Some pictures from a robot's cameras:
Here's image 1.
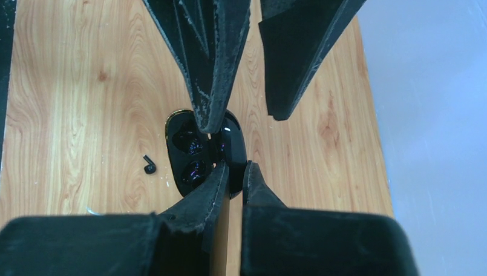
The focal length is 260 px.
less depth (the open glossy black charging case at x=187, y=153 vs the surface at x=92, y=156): the open glossy black charging case at x=187, y=153
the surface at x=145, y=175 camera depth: 40.3 cm
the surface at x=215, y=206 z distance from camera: 8.4 cm
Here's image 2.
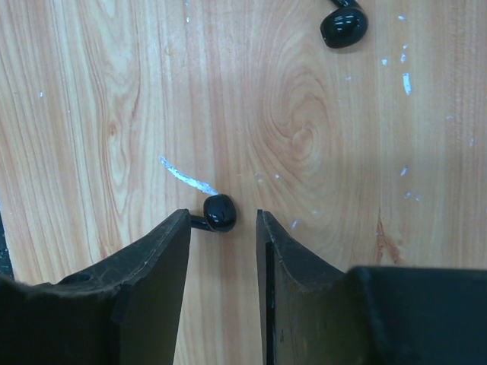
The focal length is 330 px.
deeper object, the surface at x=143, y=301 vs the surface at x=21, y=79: the surface at x=21, y=79
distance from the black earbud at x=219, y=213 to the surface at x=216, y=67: 6.7 cm
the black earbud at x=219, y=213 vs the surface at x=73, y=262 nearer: the black earbud at x=219, y=213
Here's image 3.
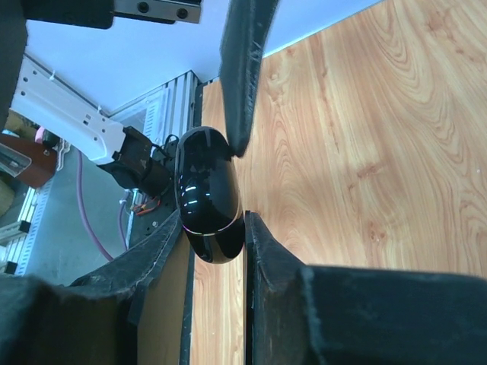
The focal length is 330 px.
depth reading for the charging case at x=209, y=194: 11.0 cm
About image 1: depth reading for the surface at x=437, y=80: 50.3 cm
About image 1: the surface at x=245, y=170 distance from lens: 13.0 cm
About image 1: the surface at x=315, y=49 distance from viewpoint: 12.0 cm
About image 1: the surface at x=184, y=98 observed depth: 45.4 cm
